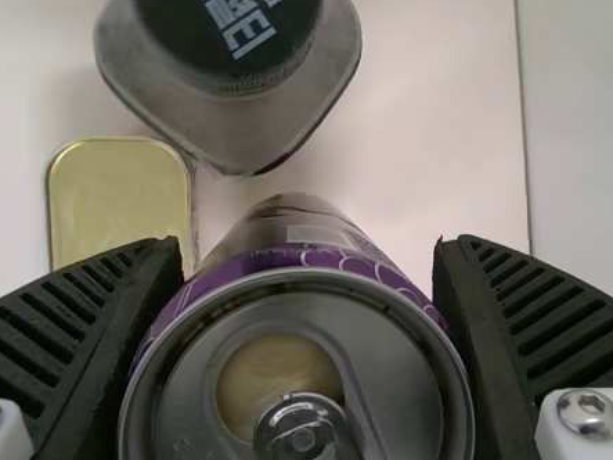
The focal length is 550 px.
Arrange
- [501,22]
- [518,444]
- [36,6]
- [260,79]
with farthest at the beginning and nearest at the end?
[501,22], [36,6], [260,79], [518,444]

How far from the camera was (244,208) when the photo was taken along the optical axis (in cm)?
27.4

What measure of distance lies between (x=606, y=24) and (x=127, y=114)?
0.724 ft

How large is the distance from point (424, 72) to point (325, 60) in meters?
0.154

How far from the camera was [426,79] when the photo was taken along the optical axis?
279mm

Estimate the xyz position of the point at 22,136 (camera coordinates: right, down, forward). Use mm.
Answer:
(-131, -44, 261)

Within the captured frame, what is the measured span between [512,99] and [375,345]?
240 millimetres

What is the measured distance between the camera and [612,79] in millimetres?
220

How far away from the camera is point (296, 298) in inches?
3.39

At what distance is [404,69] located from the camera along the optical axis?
0.277 m

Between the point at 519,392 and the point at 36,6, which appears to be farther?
the point at 36,6

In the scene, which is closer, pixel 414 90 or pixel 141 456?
pixel 141 456

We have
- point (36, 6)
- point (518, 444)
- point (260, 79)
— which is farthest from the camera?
point (36, 6)

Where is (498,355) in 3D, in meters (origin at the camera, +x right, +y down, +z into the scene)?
(0.029, 0.019, 0.080)

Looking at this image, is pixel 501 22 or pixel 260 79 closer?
pixel 260 79

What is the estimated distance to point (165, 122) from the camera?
0.490 feet

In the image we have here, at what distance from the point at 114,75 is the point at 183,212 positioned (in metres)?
0.083

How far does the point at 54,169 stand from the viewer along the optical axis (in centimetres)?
21.8

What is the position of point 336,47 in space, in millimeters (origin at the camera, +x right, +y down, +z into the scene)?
(8, -48, 143)

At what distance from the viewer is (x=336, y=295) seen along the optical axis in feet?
0.282

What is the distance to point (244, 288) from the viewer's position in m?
0.086

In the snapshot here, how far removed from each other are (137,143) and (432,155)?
147mm
